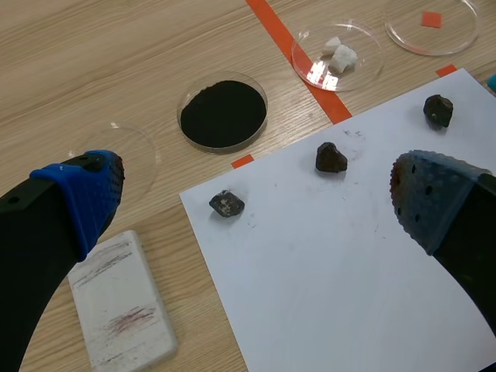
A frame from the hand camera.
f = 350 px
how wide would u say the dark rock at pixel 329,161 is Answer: For the dark rock at pixel 329,161, the width is 2.3 cm.
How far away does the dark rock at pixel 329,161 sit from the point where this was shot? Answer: The depth of the dark rock at pixel 329,161 is 28.8 cm.
